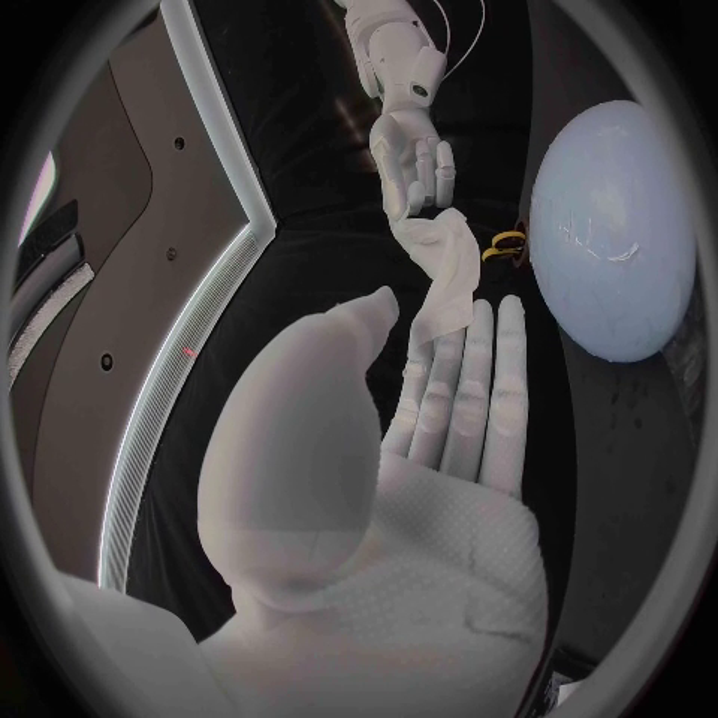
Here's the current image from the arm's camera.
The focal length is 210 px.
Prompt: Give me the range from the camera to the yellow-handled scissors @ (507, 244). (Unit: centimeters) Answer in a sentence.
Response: In camera coordinates, the yellow-handled scissors @ (507, 244) has a depth of 30.1 centimeters.

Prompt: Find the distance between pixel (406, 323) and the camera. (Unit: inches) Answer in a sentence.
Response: The range from the camera to pixel (406, 323) is 31.4 inches.

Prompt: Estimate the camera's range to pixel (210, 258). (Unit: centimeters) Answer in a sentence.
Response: Pixel (210, 258) appears at a camera distance of 109.3 centimeters.

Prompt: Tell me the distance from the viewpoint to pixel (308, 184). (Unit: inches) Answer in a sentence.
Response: The range from the camera to pixel (308, 184) is 48.3 inches.

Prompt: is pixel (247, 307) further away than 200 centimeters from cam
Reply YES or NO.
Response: NO

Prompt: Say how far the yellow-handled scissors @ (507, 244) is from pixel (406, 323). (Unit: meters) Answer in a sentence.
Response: Taking depth into account, the yellow-handled scissors @ (507, 244) and pixel (406, 323) are 0.508 meters apart.

